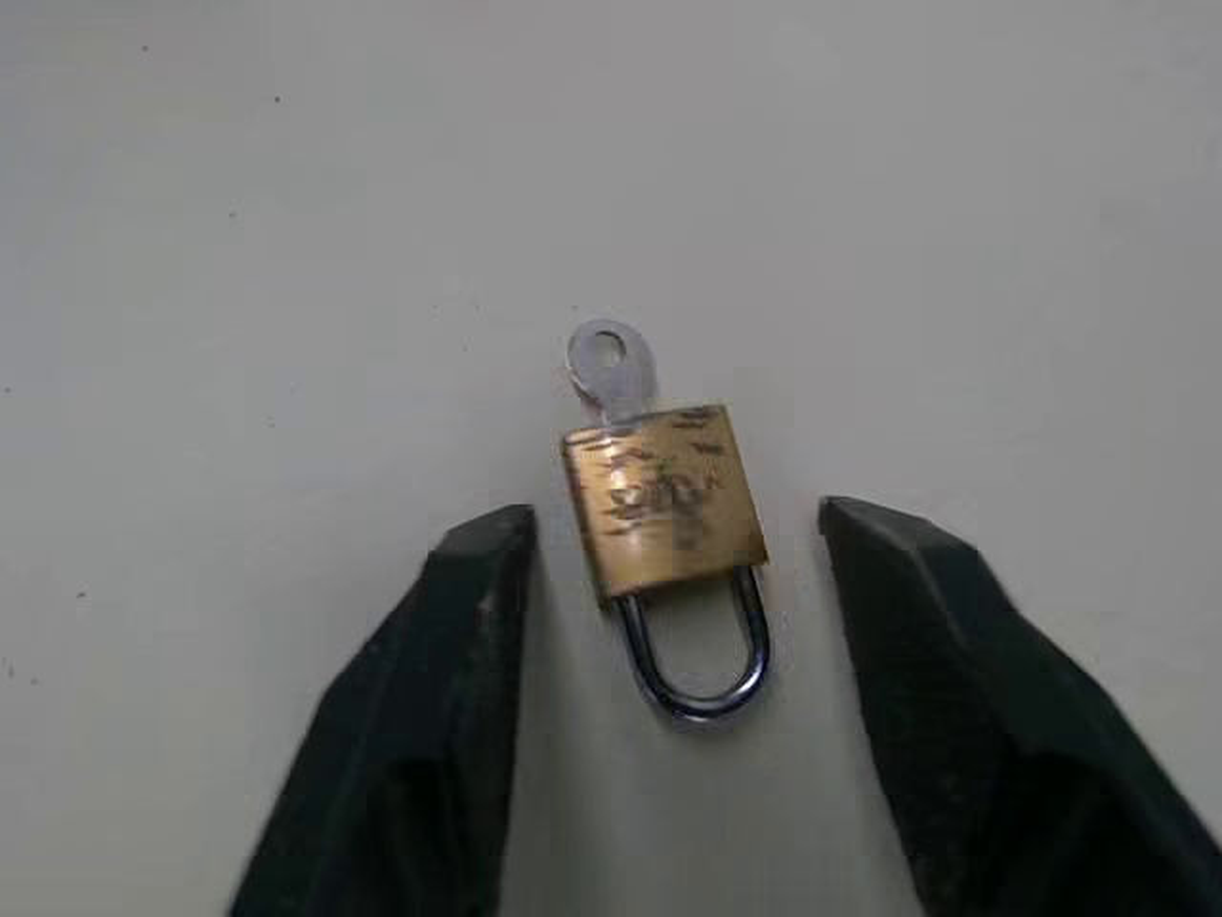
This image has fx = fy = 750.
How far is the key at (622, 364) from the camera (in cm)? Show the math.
Actual size ≈ 1.3 cm
Opposite edges: (573, 381), (651, 355)
Size in pixels = √((651 − 573)² + (381 − 355)²) = 82 px
Distance from the camera = focal length × actual size ÷ size in pixels = 750 × 1.3 ÷ 82 = 11.9 cm
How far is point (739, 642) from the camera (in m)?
0.11
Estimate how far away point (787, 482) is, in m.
0.12
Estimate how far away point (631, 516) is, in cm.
9.8
